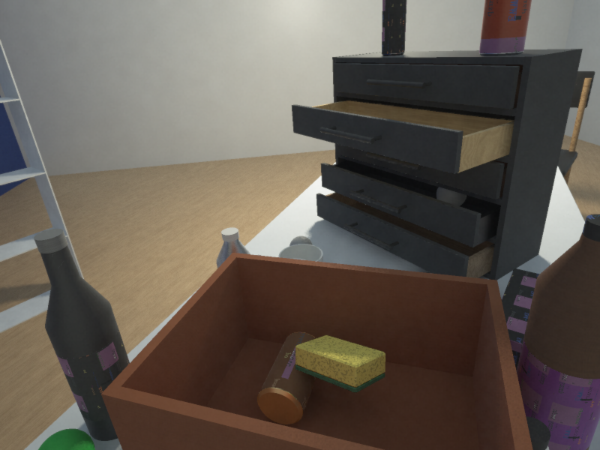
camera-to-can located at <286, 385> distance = 53.6cm
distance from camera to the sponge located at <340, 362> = 50.3cm
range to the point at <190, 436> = 39.4cm
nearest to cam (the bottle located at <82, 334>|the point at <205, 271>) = The bottle located at <82, 334>
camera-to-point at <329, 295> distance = 62.6cm
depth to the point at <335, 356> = 51.8cm
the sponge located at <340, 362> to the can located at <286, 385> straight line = 8.7cm
